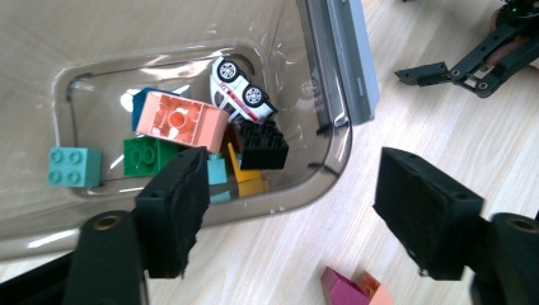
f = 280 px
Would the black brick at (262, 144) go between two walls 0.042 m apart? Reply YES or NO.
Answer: YES.
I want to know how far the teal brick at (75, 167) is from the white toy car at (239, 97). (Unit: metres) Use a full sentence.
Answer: The teal brick at (75, 167) and the white toy car at (239, 97) sit about 0.145 m from each other.
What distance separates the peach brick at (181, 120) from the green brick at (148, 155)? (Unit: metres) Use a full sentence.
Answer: The green brick at (148, 155) lies at a distance from the peach brick at (181, 120) of about 0.054 m.
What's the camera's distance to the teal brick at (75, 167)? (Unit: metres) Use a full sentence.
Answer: From the viewpoint of this photo, the teal brick at (75, 167) is 0.222 m away.
